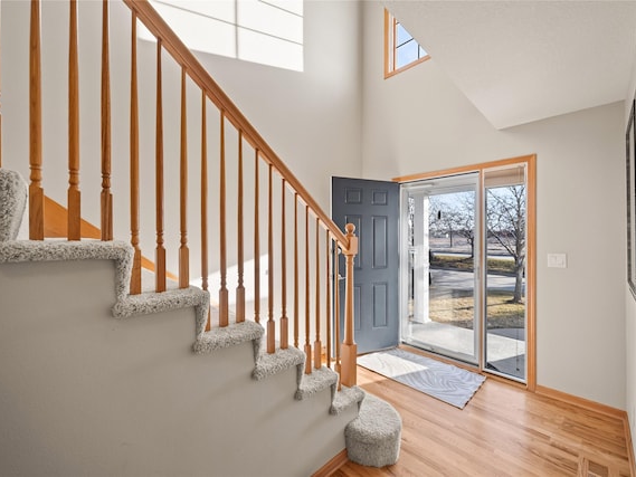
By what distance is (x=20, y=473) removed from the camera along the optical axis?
0.89 meters

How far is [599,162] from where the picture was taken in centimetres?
258

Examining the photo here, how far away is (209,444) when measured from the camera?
4.40 feet

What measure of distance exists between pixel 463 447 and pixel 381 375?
3.76ft

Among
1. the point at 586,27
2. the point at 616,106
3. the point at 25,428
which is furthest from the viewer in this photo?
the point at 616,106

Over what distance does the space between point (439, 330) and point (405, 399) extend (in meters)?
1.27

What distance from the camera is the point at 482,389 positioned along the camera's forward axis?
296 centimetres

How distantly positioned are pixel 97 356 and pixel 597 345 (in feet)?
10.8

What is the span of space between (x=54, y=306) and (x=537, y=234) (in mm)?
3328

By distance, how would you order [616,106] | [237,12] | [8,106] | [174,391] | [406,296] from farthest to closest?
1. [406,296]
2. [237,12]
3. [616,106]
4. [8,106]
5. [174,391]

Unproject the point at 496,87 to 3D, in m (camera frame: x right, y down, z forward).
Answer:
(1.21, -1.02, 2.26)

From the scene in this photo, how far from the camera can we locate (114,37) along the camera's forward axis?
98.6 inches

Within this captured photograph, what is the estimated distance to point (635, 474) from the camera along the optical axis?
6.04ft

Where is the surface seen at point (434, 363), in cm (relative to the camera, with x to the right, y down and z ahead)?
(123, 133, 353)

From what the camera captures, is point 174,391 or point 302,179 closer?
point 174,391

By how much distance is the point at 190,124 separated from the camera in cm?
284

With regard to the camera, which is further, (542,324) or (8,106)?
(542,324)

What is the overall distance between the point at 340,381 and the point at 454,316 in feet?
6.64

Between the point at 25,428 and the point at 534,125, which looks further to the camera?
the point at 534,125

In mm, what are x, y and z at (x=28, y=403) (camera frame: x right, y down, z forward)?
(-782, 447, 889)

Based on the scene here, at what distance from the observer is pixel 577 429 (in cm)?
236

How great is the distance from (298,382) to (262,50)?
3.10 m

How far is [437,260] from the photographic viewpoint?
384cm
